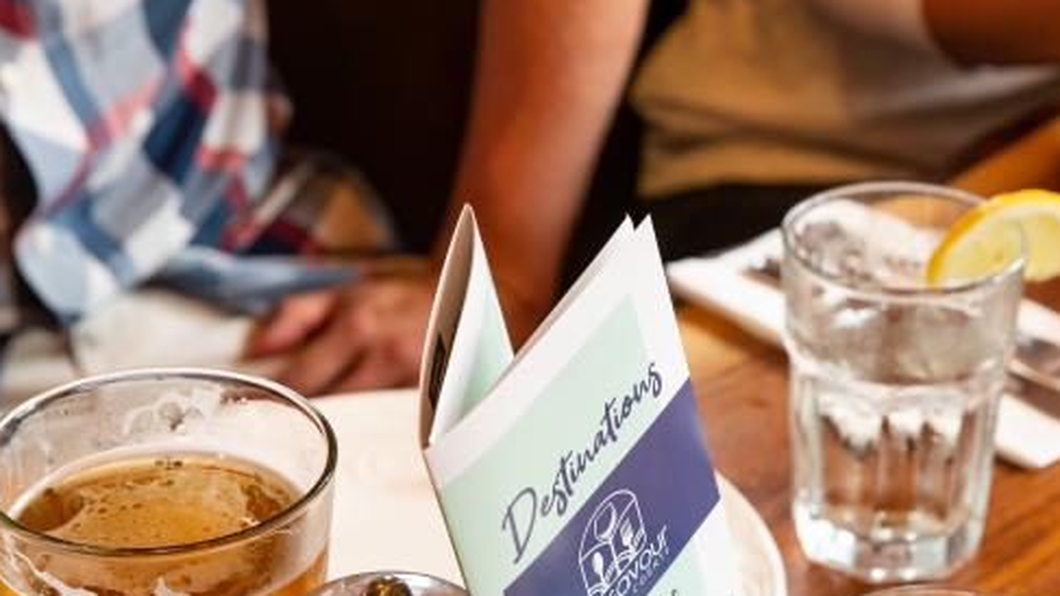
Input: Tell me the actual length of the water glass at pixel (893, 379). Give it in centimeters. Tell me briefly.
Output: Best guess, 14.2 cm.
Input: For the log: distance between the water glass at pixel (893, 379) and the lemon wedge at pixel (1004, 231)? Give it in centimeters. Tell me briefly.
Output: Somewhere around 6.7 cm.
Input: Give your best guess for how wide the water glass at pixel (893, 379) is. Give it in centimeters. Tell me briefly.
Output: Just about 7.5 cm.
